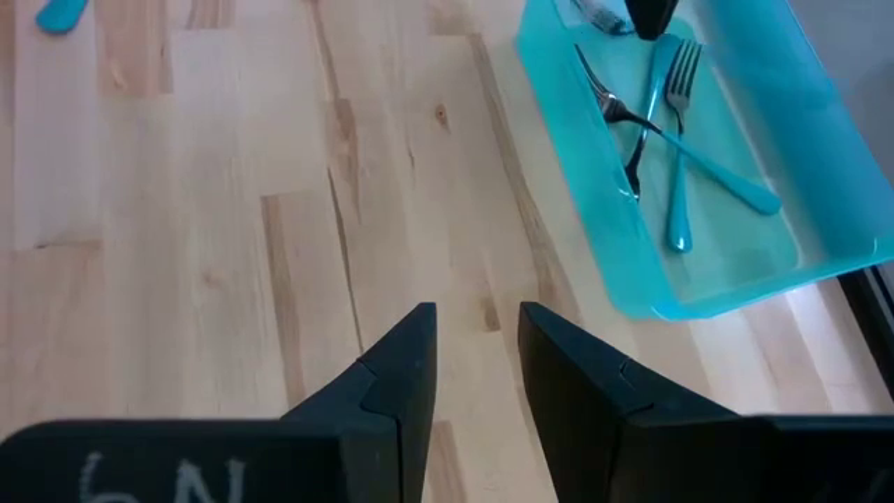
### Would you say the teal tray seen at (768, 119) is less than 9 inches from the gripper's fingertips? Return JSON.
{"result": false}

